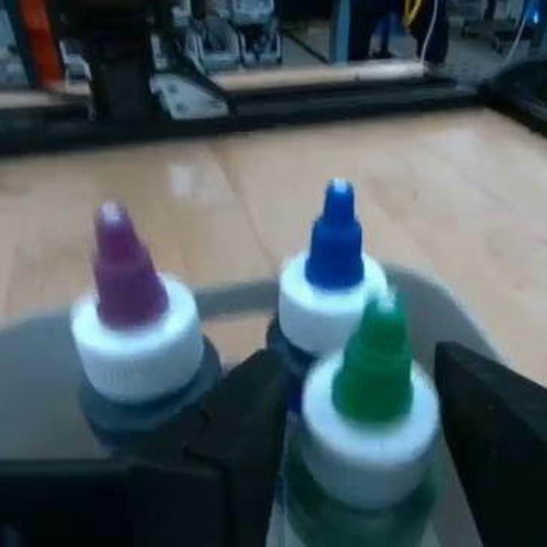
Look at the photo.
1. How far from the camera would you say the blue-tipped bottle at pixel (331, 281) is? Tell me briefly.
Roughly 11.6 centimetres from the viewpoint.
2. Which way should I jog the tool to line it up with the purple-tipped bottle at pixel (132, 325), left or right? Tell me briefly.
Left, judging by the image.
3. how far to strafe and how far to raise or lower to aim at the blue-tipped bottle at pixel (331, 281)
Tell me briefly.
0.7 centimetres left and 1.4 centimetres up, then it's aligned.
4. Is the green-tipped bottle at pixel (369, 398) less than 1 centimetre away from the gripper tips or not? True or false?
false
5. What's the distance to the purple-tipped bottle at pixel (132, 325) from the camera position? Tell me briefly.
Looks like 10.4 centimetres.
